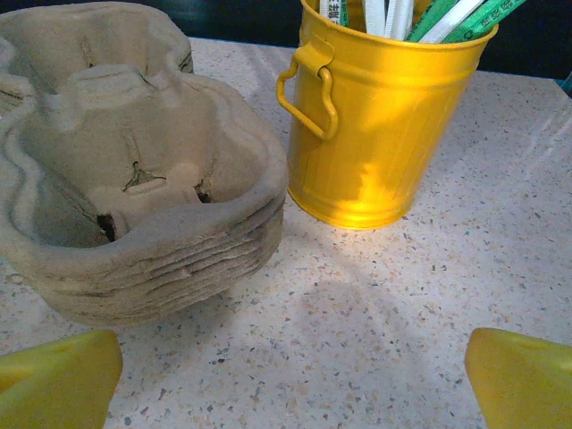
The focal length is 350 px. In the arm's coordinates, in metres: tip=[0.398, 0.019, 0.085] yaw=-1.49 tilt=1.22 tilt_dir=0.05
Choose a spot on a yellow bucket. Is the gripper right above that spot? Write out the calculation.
Yellow bucket: pixel (384, 125)
Going straight down, the gripper lands at: (275, 420)
Gap right in the picture ~ 0.044 m
Gap up in the picture ~ 0.105 m
Picture right, in the arm's axes = (cos(yaw), sin(yaw)) = (cos(-1.49), sin(-1.49)) = (0.081, -0.997)
Picture up, in the arm's axes = (-sin(yaw), cos(yaw)) = (0.997, 0.081)
Move = gap right * picture right + gap up * picture up = 0.044 * (0.081, -0.997) + 0.105 * (0.997, 0.081) = (0.108, -0.035) m
New position = tip + move = (0.398, 0.019) + (0.108, -0.035) = (0.506, -0.016) m
Length of the move = sqrt(0.108**2 + (-0.035)**2) = 0.114 m
Lined up (within 0.02 m)? 0.114 >= 0.02, so no
